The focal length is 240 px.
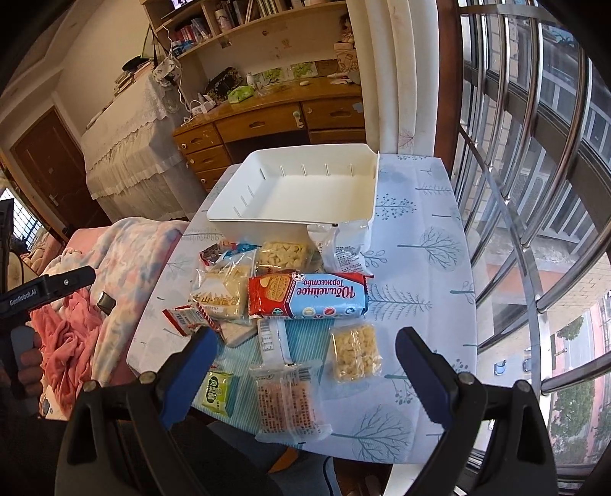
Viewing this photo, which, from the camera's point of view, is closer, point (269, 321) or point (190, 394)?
point (190, 394)

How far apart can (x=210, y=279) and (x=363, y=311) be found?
261mm

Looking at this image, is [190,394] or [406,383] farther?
[406,383]

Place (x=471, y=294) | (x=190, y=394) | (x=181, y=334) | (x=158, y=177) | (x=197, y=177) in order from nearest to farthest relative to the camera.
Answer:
(x=190, y=394), (x=471, y=294), (x=181, y=334), (x=158, y=177), (x=197, y=177)

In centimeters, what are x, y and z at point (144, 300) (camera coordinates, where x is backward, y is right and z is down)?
(-63.9, -54.2, 12.6)

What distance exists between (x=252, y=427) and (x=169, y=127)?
1611 mm

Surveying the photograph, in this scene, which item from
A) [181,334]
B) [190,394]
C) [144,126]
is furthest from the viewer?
[144,126]

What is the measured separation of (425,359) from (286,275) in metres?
0.258

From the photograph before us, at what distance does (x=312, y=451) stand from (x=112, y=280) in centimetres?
96.5

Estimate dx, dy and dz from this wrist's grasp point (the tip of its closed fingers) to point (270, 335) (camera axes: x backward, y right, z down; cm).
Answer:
(-19.7, -5.4, 6.9)

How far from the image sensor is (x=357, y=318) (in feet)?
1.108

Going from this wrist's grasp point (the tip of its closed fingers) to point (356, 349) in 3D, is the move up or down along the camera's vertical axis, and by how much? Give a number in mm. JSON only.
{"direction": "down", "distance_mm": 76}

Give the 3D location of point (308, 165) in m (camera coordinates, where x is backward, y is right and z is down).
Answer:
(-0.532, 0.005, -0.238)

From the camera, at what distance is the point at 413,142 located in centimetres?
49.0

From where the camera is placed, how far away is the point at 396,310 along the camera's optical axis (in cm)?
33.1

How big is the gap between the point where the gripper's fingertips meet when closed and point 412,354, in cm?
6.1

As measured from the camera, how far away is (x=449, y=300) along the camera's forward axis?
1.033ft

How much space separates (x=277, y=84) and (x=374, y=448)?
1595 mm

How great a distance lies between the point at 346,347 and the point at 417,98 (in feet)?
1.681

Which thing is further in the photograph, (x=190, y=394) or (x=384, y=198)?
(x=384, y=198)

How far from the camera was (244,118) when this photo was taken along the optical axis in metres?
0.962

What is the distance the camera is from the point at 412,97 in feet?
1.219

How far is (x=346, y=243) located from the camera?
31.1 centimetres

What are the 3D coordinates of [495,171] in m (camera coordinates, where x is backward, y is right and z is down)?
(-0.355, 0.414, -0.201)

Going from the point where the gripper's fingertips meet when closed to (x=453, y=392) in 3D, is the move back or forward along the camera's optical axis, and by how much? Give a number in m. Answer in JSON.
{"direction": "back", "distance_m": 0.069}

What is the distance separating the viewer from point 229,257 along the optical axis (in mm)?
402

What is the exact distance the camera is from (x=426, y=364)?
7.7 cm
